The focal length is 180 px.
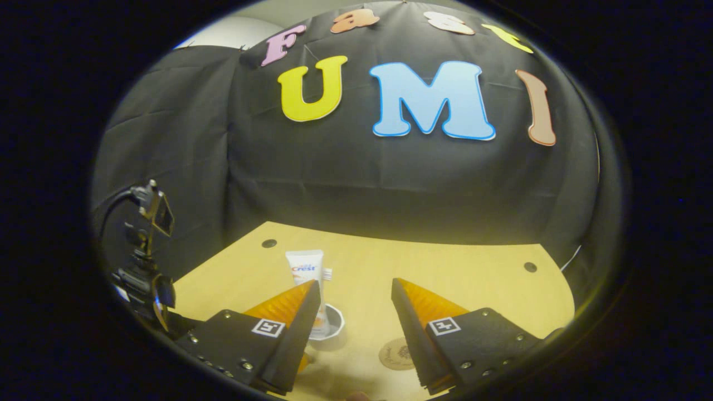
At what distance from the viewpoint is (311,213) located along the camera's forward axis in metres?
0.704

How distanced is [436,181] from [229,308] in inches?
25.77

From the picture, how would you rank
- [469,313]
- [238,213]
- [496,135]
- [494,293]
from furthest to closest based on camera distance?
[238,213]
[496,135]
[494,293]
[469,313]

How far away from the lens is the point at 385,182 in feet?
1.809

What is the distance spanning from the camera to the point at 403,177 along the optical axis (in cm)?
52.4

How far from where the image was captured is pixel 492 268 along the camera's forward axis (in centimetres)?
36.1

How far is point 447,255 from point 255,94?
1092 mm

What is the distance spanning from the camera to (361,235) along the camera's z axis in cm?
65.4

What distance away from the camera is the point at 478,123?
35.6 centimetres

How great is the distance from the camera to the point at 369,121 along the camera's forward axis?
0.506 meters

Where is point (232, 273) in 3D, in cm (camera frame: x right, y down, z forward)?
(-33.5, 20.8, 36.3)

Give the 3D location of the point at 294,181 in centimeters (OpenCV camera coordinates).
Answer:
(-25.0, -11.0, 67.7)

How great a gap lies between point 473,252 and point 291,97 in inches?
35.66

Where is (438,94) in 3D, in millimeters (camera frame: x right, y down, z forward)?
(231, -360, 381)

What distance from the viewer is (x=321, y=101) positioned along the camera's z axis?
53.5 cm

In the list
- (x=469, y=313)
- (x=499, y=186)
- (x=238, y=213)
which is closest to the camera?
(x=469, y=313)

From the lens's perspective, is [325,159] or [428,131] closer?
[428,131]

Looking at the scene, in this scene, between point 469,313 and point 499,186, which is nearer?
point 469,313

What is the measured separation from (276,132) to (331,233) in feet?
1.692

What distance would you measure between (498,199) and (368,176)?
1.387ft

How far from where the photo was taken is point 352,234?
66.4 centimetres

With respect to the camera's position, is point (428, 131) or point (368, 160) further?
point (368, 160)

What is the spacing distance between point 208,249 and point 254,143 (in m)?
0.674
